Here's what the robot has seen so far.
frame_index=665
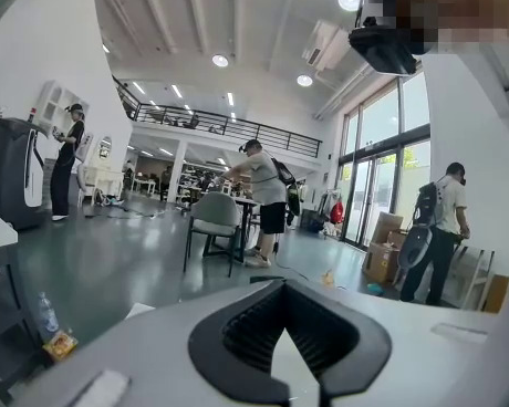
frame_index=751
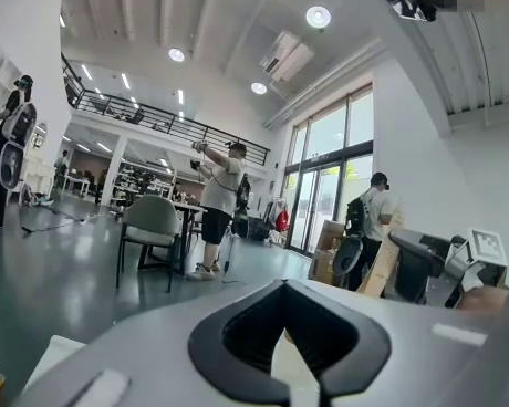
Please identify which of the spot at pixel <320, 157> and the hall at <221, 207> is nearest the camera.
the hall at <221, 207>

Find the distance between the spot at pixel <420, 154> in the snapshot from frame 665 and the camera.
approx. 214 cm

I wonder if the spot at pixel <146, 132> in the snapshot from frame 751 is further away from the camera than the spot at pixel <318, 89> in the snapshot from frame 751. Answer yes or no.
yes

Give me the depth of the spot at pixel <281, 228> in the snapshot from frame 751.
approx. 448 cm

